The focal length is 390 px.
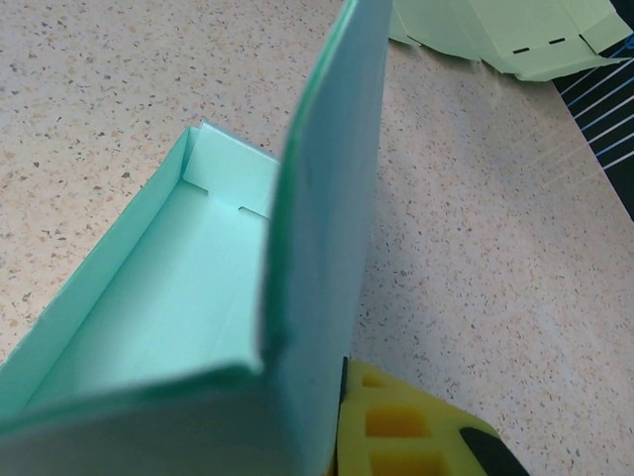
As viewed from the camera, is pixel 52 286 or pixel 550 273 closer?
pixel 52 286

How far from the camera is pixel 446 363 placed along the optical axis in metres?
0.246

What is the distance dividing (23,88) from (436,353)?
27.9 centimetres

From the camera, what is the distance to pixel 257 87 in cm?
27.3

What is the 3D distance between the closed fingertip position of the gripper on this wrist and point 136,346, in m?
0.107

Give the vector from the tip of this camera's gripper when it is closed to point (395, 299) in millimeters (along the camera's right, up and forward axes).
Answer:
(48, -3, 157)

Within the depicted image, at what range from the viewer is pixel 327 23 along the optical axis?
34.0 centimetres

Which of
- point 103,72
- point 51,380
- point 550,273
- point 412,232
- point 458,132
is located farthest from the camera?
point 458,132

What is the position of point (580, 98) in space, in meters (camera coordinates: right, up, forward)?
(0.324, 0.178, 0.476)

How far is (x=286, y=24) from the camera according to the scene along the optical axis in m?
0.316

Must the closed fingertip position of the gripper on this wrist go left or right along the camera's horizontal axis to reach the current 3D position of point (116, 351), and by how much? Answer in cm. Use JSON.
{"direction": "left", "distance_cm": 8.5}

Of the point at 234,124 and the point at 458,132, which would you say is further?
the point at 458,132

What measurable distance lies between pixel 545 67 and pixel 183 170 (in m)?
0.431

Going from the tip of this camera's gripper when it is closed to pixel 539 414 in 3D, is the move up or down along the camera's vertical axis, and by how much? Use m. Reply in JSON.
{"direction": "down", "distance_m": 0.083}

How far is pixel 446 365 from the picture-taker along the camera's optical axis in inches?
9.67

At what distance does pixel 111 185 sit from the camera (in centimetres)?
20.1

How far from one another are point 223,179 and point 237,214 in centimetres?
2.0

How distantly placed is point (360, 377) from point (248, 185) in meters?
0.146

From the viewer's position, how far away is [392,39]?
374 mm

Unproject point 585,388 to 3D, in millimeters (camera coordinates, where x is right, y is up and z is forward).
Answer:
(203, -111, 291)

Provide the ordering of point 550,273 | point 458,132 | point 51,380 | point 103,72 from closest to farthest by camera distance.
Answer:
point 51,380, point 103,72, point 550,273, point 458,132

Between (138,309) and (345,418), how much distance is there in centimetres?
13.4

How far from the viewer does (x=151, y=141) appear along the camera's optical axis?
22.1 cm

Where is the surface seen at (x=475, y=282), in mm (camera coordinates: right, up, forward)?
(116, -30, 286)

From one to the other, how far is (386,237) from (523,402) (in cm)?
14.5

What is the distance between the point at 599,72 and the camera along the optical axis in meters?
0.457
